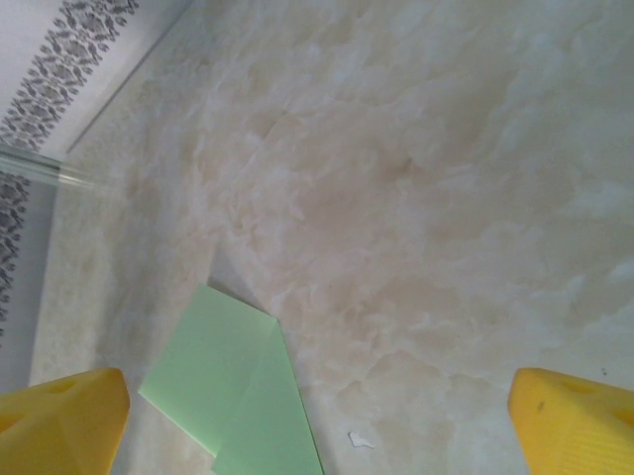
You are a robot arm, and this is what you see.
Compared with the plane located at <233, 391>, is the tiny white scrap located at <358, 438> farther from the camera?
nope
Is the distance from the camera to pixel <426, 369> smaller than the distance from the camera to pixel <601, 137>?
nope
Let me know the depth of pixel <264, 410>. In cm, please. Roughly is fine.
approximately 25 centimetres
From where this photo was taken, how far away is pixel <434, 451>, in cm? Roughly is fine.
approximately 18 centimetres
